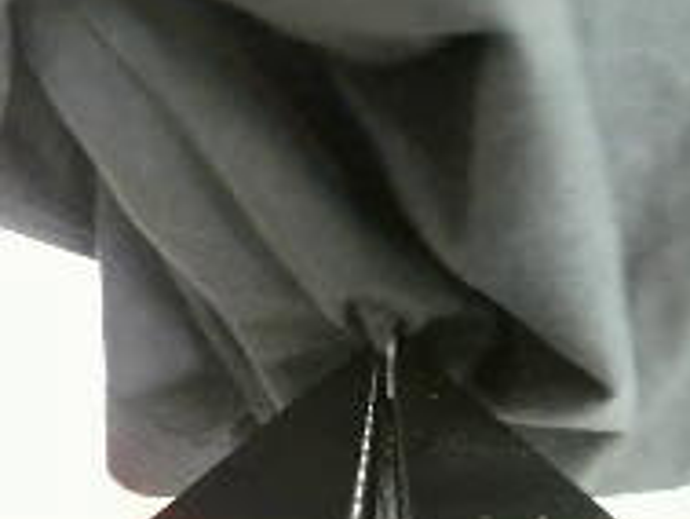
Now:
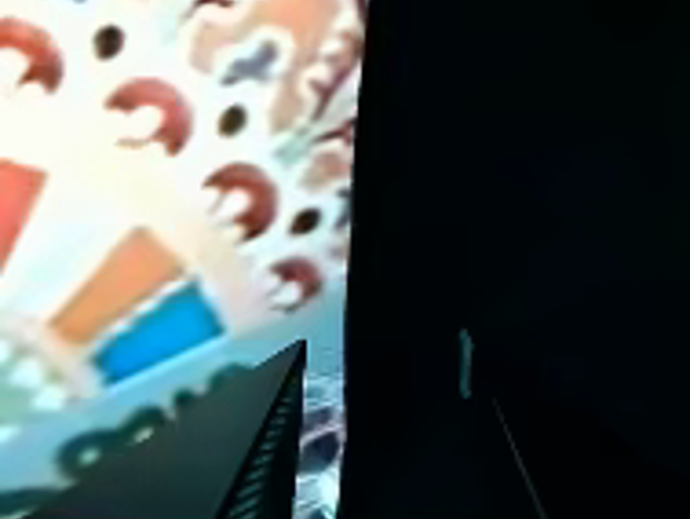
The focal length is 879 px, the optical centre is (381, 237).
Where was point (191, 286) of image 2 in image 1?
out of view
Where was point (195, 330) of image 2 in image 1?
out of view
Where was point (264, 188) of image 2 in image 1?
out of view
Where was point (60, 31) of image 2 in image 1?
out of view
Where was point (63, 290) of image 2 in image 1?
out of view
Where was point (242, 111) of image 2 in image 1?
out of view
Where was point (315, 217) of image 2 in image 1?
out of view
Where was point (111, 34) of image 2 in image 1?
out of view
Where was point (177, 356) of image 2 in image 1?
out of view
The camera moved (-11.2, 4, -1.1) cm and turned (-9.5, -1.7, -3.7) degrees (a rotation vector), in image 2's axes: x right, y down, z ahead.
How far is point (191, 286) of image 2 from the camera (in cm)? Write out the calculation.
Match in image 1: out of view, so can't triangulate
Depth ≈ 21.3 cm
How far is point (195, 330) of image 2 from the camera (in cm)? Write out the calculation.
Match in image 1: out of view, so can't triangulate
Depth ≈ 21.6 cm
